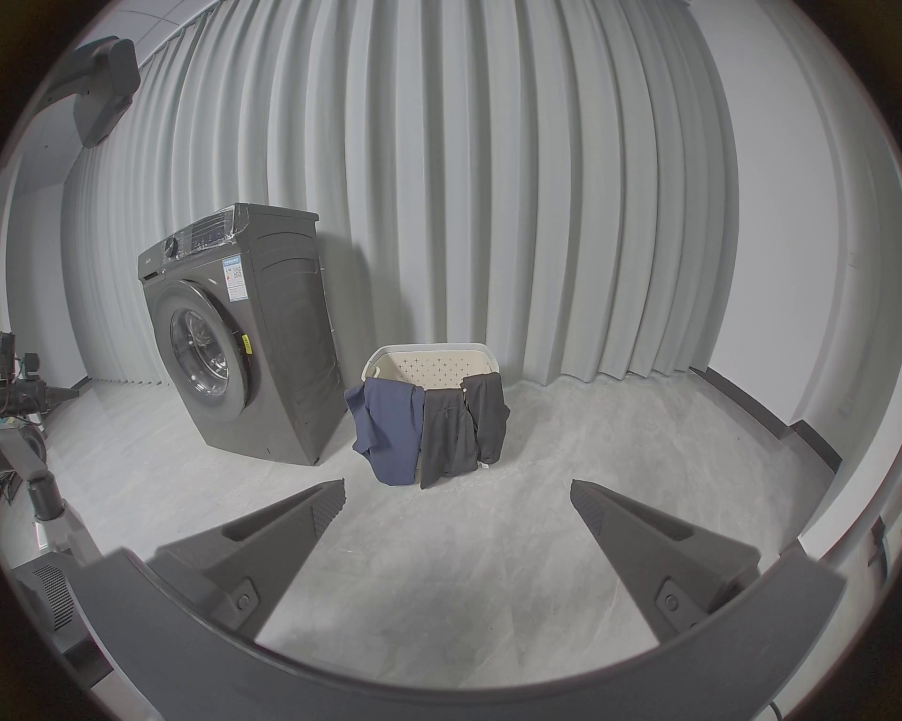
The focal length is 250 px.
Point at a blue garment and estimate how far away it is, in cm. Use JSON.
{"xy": [386, 409], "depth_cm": 61.3}
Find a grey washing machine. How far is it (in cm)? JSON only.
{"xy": [233, 286], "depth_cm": 47.4}
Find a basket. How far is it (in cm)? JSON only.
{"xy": [427, 364], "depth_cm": 87.0}
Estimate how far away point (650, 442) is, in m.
0.805
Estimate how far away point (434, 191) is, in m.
0.851
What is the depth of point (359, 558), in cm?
49.7
